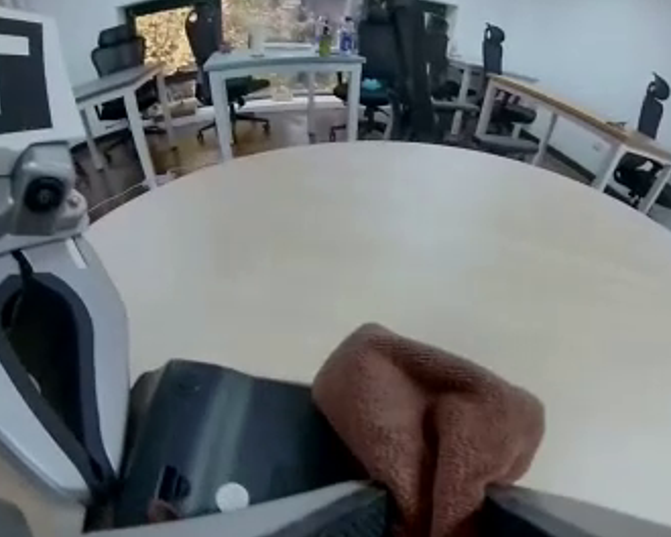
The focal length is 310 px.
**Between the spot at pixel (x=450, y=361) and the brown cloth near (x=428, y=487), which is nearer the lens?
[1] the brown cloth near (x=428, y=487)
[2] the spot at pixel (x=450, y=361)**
1

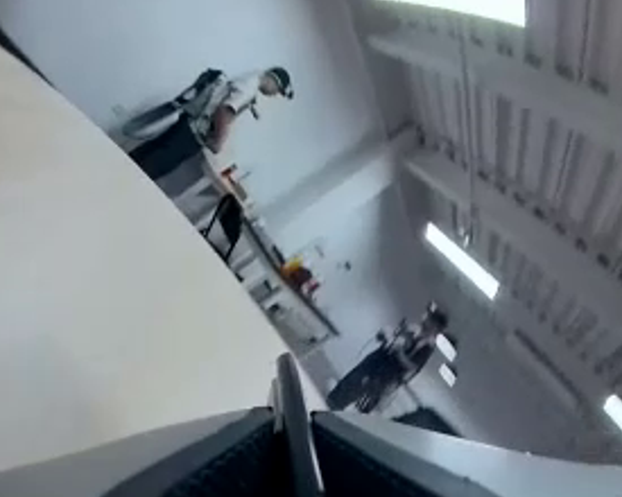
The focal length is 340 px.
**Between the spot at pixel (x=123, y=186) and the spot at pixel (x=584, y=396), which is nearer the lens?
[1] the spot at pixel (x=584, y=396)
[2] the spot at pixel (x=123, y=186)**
2

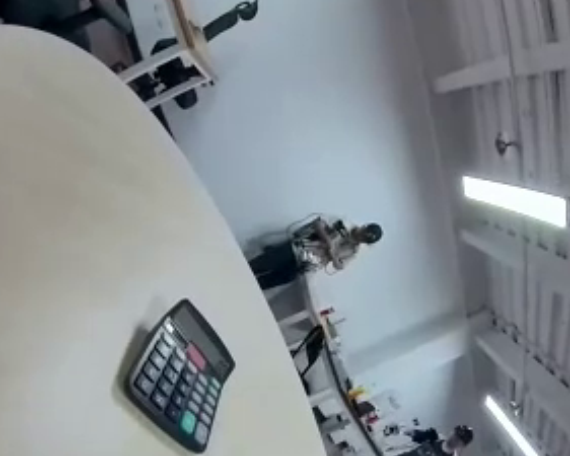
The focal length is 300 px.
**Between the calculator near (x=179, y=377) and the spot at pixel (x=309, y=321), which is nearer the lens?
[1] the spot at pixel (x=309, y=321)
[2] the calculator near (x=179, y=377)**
2

